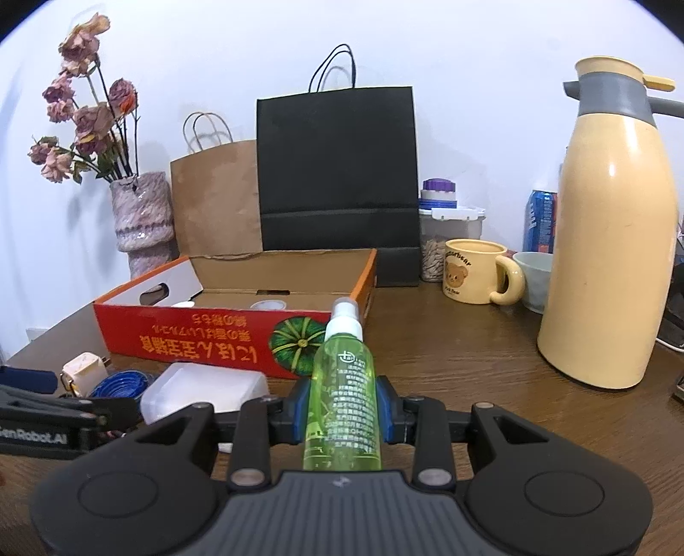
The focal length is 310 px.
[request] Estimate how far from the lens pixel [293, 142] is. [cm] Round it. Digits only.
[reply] 45
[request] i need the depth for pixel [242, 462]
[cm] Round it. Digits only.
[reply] 6
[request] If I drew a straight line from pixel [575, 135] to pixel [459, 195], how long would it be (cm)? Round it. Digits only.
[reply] 36
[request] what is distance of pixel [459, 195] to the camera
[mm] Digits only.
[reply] 560
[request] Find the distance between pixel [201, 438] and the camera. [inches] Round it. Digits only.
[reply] 3
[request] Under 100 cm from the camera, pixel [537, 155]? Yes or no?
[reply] yes
